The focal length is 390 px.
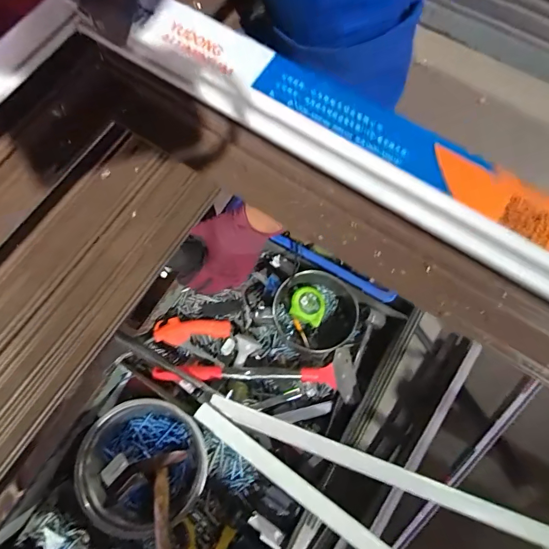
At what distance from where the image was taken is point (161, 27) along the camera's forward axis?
0.19 meters

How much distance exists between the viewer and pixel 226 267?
1.899 ft

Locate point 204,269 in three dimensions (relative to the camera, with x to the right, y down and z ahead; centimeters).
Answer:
(-10.3, -0.7, 57.7)

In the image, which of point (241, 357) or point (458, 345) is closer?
point (241, 357)

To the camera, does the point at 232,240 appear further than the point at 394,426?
No

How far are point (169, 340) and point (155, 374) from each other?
63 mm

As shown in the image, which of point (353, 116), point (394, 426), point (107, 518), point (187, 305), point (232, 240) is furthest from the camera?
point (394, 426)

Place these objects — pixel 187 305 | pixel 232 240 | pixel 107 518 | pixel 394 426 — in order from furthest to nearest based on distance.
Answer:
1. pixel 394 426
2. pixel 187 305
3. pixel 107 518
4. pixel 232 240

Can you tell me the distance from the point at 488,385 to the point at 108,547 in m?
1.07

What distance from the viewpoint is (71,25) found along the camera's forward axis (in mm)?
215

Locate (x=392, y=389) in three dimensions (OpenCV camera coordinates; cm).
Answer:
(36.7, 35.6, 120.9)

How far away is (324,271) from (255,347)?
18.6cm

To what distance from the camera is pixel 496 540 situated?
121.4 centimetres

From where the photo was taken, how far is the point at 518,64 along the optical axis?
2.095ft

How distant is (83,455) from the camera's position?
2.090 feet

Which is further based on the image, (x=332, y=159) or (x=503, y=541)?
(x=503, y=541)

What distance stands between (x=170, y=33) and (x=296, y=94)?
0.07m

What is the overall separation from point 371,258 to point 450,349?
1.13 m

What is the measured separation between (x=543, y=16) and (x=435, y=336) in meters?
0.88

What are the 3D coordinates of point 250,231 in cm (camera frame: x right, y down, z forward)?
(-3.3, -5.9, 54.4)

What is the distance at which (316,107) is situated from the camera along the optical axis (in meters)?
0.18

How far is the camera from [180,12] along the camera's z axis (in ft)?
0.64

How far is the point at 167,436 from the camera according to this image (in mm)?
688
